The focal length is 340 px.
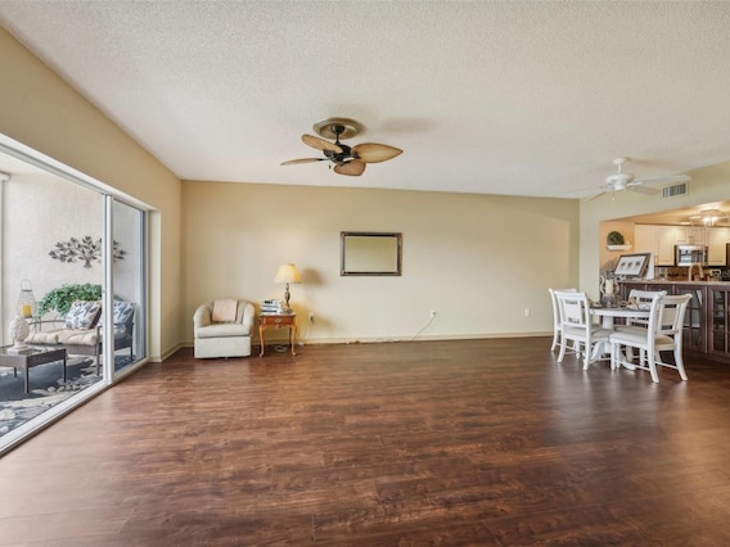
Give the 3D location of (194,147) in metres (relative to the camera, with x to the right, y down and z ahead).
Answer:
(-1.95, -1.44, 3.73)

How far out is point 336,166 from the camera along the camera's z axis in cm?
338

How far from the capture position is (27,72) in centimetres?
206

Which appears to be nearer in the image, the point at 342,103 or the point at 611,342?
the point at 342,103

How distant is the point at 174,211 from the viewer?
4.83m

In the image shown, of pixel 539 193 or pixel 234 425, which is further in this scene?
pixel 539 193

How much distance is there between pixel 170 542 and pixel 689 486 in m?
2.70

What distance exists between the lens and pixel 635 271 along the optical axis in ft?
18.9

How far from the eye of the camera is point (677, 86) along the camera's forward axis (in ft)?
8.70

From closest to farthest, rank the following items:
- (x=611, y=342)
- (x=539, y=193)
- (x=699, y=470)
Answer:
1. (x=699, y=470)
2. (x=611, y=342)
3. (x=539, y=193)

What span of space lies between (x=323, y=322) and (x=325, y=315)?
0.14 m

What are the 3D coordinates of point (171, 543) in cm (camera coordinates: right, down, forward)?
(-84, 117, 141)

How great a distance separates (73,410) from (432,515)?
2995 millimetres

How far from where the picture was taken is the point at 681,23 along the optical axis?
6.52 feet

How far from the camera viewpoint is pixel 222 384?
3478 mm

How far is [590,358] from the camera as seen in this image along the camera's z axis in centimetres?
458

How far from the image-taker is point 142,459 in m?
2.04

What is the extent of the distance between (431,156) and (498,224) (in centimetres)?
276

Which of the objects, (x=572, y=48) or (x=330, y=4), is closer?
(x=330, y=4)

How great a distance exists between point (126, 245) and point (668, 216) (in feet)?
26.5

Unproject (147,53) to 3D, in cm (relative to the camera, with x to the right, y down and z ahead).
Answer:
(-141, -142, 210)

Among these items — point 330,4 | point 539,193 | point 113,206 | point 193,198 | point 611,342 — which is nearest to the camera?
point 330,4

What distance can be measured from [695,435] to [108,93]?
5.15 m
